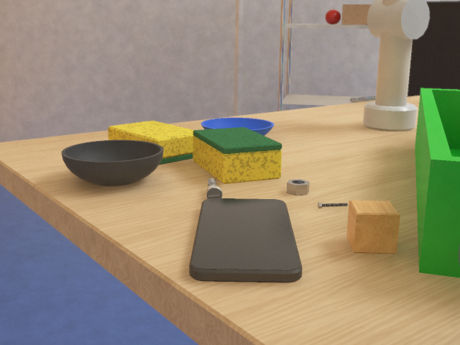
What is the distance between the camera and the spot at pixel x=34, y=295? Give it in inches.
79.8
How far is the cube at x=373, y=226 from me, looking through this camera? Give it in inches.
15.4
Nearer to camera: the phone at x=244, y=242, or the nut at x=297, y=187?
phone
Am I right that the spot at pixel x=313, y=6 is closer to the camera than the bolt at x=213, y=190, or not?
no
